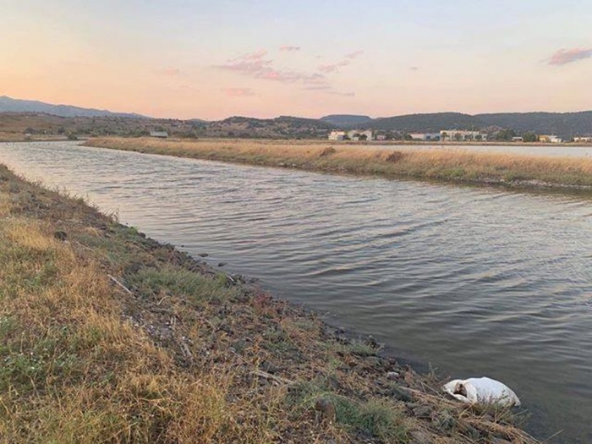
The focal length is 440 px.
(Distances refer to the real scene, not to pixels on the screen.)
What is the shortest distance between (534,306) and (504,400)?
4659 millimetres

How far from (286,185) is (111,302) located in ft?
88.4

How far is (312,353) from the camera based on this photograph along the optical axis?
6738 mm

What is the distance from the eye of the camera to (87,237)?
37.3 feet

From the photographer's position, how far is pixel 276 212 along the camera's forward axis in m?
21.8

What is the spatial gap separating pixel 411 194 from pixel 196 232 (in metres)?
15.2

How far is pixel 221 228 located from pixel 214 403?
14.4 m

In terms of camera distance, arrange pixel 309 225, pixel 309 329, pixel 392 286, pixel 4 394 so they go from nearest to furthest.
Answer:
pixel 4 394, pixel 309 329, pixel 392 286, pixel 309 225

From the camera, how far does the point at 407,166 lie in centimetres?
4081

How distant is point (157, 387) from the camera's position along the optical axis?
412 cm

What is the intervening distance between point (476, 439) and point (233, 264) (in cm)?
899

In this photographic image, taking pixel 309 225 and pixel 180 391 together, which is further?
pixel 309 225

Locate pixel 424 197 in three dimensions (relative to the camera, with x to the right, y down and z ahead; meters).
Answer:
(7.70, -1.46, 26.47)

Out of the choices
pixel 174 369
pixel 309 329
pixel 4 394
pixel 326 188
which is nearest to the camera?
pixel 4 394

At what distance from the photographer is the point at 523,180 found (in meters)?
33.2

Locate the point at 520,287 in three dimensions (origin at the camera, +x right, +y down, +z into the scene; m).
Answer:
(5.60, 1.62, 11.05)

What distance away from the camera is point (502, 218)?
19969mm

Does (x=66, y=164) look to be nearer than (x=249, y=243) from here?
No

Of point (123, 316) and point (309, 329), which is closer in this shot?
point (123, 316)

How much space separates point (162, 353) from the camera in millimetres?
4906

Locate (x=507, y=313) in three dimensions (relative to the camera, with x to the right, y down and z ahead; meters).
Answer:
(4.52, 1.95, 9.46)

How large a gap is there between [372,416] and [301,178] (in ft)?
111

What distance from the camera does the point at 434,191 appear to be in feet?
96.2
